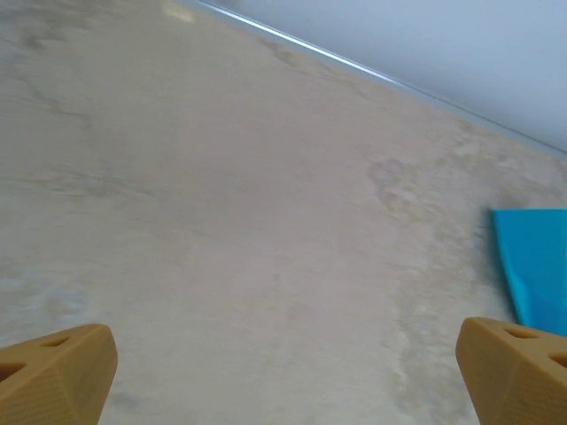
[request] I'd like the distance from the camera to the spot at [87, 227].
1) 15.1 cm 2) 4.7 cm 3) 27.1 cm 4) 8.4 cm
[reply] 3) 27.1 cm
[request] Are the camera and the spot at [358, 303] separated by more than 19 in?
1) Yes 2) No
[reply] 2) No
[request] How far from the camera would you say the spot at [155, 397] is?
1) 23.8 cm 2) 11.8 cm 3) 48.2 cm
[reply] 1) 23.8 cm
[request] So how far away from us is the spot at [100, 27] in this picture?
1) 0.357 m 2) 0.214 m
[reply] 1) 0.357 m
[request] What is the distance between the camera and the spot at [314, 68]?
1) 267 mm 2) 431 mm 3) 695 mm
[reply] 2) 431 mm
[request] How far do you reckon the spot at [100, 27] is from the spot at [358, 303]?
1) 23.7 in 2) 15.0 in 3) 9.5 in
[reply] 2) 15.0 in
